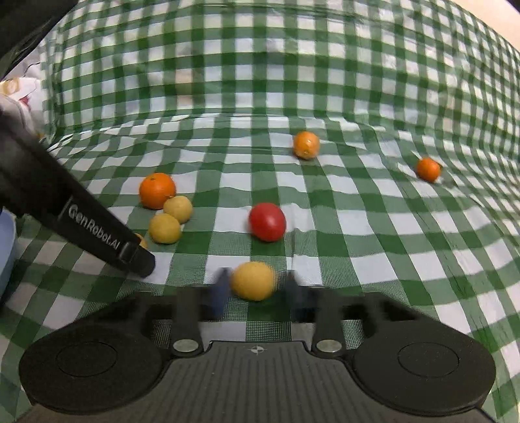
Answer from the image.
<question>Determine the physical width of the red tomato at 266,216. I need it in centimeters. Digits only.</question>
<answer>2.9</answer>
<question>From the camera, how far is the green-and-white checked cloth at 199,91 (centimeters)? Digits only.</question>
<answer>43.6</answer>
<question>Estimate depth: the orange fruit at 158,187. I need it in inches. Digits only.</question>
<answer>8.6</answer>
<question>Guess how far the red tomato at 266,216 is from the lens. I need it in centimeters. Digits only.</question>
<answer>19.2</answer>
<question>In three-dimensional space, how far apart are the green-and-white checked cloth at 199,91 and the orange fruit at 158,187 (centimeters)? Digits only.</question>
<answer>31.3</answer>
